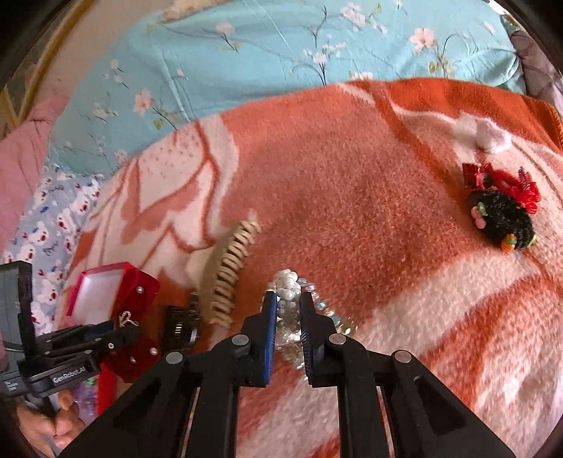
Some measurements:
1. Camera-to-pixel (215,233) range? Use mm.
Maybe 274 mm.
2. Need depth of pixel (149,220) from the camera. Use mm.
327 mm, roughly.
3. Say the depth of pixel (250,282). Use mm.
It's about 204 mm away.
